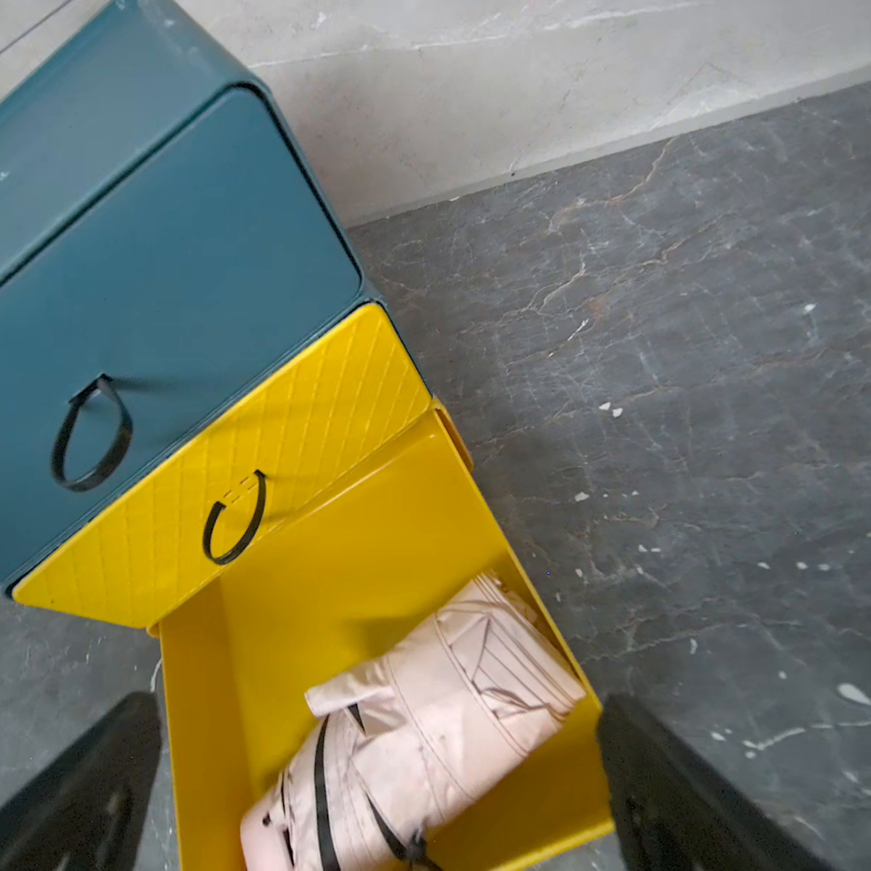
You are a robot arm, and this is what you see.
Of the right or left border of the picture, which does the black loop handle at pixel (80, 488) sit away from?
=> right
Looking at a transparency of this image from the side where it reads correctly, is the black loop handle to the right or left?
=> left
